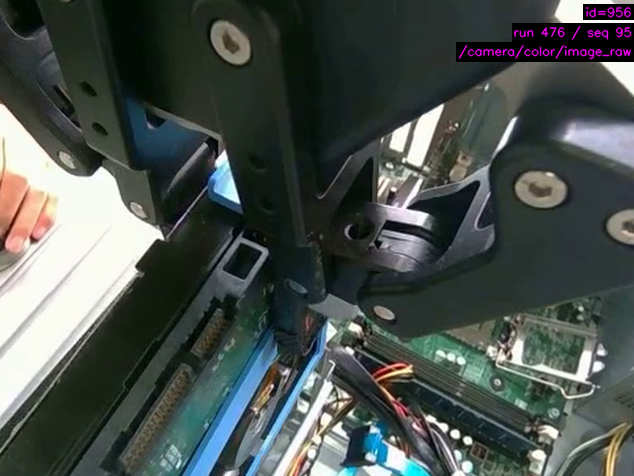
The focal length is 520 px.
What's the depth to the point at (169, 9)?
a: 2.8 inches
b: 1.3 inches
a
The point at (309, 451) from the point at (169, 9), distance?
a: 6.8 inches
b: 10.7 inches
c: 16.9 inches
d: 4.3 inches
b
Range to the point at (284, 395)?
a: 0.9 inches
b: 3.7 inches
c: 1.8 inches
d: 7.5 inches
d
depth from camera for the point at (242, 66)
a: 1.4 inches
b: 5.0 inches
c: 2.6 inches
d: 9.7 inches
c
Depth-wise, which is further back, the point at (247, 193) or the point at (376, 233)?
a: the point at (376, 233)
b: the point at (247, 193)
a
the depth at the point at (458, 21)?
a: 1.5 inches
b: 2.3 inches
b
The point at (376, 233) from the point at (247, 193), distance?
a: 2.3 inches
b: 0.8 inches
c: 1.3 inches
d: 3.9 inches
c
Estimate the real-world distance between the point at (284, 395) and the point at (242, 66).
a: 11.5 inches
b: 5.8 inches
b
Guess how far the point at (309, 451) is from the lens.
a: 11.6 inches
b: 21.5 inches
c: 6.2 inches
a
